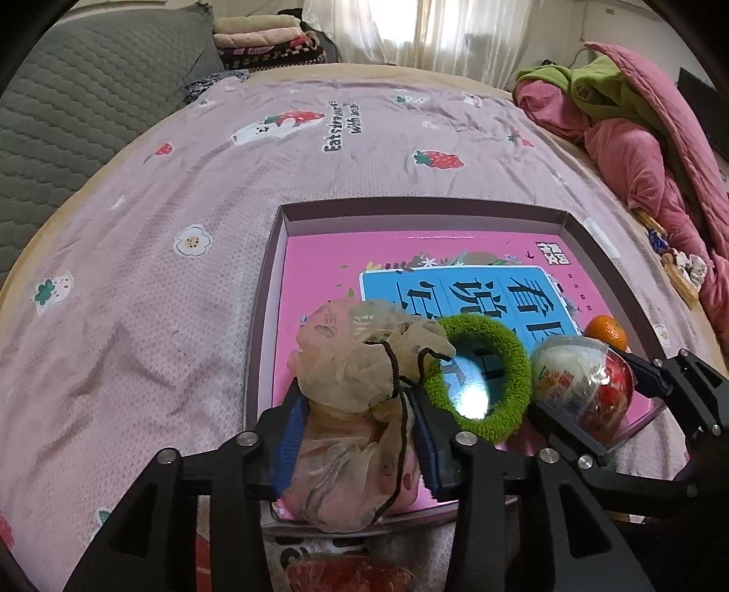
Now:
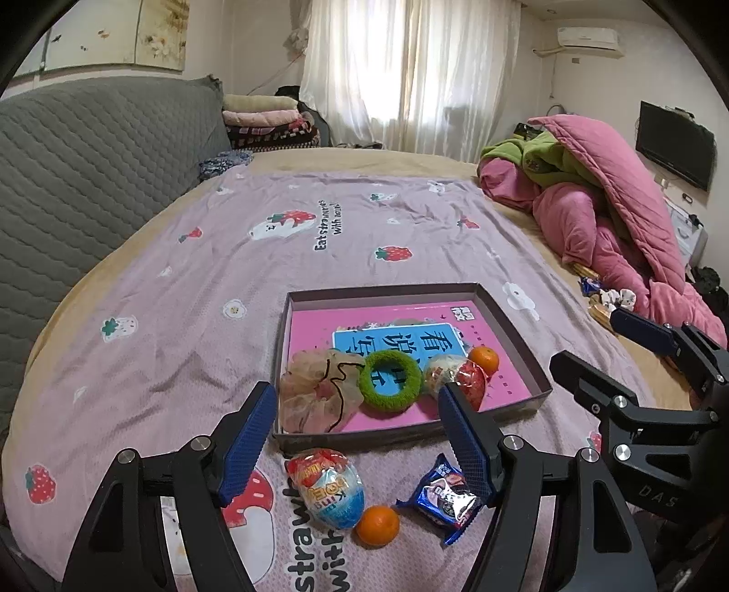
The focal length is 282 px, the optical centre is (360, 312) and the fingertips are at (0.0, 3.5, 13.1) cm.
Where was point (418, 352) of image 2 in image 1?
[510, 315]
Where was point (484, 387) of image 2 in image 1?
[629, 395]
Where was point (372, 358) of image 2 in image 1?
[447, 331]
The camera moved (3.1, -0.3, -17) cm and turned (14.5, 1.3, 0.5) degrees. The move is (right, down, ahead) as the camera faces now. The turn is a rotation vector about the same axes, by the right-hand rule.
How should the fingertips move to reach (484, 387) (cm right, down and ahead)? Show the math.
Same point in image 1: (629, 395)
Lens distortion: too large to triangulate
Estimated depth ≈ 25.9 cm
Right of the camera ≈ 12.6 cm
Down from the camera ≈ 7.6 cm
From the fingertips = (right, down, depth) − fingertips = (12.6, 7.6, 25.9) − (0.0, 3.5, 13.1) = (12.6, 4.1, 12.8) cm
Between the fingers? no
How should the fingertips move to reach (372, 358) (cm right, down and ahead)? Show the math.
Same point in image 1: (447, 331)
Lens distortion: small
Corrected for the turn = (447, 331) rotated by (-14.5, -1.3, -0.5) degrees = (445, 404)
Shift in x = 445 − 372 = 73 px
Pixels from centre = 445 − 360 = 85 px
Depth = (focal length × move right − pixels from centre × move ahead) / shift = (282 × 3.1 − 85 × (-17)) / 73 = (874.2 − (-1445)) / 73 = 2319.2 / 73 = 31.8 cm
Right of the camera ≈ 1.4 cm
Down from the camera ≈ 5.3 cm
From the fingertips = (right, down, depth) − fingertips = (1.4, 5.3, 31.8) − (0.0, 3.5, 13.1) = (1.4, 1.8, 18.7) cm
Between the fingers? no
